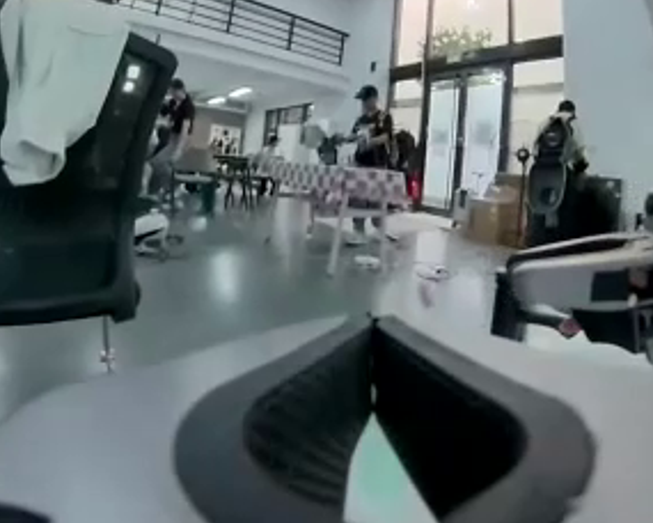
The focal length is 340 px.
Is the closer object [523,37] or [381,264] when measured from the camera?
[381,264]

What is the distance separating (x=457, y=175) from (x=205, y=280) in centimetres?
416.3

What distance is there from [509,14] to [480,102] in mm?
1406

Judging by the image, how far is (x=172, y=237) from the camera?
113.85 inches

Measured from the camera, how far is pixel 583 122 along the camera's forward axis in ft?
10.092

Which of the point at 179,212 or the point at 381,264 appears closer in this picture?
the point at 381,264

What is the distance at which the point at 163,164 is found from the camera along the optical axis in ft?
12.138

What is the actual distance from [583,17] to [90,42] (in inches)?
185.23

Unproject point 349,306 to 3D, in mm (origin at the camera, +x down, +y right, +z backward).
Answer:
(251, 124, -1996)

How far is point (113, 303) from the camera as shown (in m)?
0.737

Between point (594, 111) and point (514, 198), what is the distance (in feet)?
4.628

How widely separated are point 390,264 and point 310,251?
0.684 metres

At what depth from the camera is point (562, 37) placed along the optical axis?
3.068 metres

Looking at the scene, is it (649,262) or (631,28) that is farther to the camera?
(631,28)

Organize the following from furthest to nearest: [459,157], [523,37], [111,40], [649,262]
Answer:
[459,157] → [523,37] → [111,40] → [649,262]

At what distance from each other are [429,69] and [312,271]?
440.5 cm

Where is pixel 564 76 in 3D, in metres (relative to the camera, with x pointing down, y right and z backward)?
(-2.031, 2.838, -3.080)

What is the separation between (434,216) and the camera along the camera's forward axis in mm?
5023

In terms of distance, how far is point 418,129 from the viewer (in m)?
5.370

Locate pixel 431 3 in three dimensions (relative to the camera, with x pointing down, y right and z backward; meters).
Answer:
(-4.352, 1.760, -4.601)

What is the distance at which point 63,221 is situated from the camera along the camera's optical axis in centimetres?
65.7

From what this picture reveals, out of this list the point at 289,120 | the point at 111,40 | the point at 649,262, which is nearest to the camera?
the point at 649,262

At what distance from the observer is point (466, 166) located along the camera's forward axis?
4810mm
